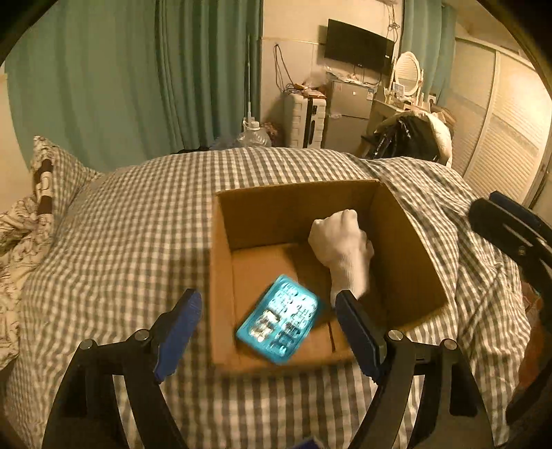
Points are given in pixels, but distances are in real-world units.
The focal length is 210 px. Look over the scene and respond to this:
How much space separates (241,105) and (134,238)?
75.64 inches

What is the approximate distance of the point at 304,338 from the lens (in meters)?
0.226

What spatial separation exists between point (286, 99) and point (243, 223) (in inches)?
68.74

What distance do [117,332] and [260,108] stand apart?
2.091 metres

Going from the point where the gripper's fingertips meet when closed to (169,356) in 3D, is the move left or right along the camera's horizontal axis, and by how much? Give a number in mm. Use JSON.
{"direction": "left", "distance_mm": 39}

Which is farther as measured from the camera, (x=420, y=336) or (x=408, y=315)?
(x=420, y=336)

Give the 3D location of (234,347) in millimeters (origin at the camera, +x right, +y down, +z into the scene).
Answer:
(-37, 125, 214)

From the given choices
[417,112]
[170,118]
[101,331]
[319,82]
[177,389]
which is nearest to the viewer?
[177,389]

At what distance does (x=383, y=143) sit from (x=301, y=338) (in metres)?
1.284

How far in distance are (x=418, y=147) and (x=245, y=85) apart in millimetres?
1587

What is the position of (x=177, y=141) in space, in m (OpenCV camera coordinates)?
(-0.927, -0.973, 1.875)

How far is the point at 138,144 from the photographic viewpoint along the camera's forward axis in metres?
1.180

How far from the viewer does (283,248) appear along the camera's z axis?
0.315 m

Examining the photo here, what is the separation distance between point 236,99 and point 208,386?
2.143 m

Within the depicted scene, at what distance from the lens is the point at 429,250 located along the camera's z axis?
12.97 inches

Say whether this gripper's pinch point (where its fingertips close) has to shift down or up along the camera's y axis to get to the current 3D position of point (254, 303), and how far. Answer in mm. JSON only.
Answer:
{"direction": "down", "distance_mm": 50}

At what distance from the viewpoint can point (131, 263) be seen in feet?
0.933

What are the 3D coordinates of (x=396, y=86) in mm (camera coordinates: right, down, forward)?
(1307, -1522, 1455)

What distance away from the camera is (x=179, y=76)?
4.657 ft

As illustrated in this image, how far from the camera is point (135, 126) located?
1.102 meters

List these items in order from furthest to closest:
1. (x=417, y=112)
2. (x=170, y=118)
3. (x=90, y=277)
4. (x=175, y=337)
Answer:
(x=170, y=118) → (x=417, y=112) → (x=90, y=277) → (x=175, y=337)

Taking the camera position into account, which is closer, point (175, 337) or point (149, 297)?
point (175, 337)

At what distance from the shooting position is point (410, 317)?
19.7 cm

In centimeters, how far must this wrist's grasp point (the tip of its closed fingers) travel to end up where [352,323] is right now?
5.8

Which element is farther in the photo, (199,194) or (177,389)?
(199,194)

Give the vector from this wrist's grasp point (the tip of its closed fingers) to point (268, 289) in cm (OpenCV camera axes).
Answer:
(0.1, 3.5, 14.5)

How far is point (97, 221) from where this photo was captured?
33.9cm
